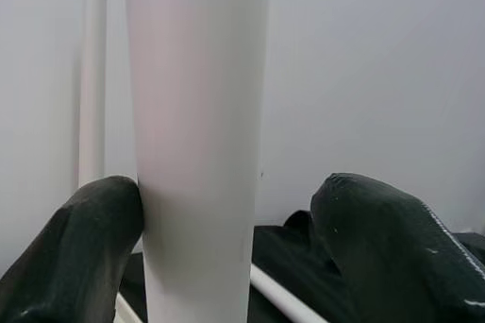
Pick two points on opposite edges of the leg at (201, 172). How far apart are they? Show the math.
Physical size ≈ 3.0 cm
Edges: (138, 172), (258, 172)
Apparent size = 258 - 138 = 120 px
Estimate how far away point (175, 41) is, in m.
0.082
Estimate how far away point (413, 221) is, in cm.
6.7
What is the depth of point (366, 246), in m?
0.075
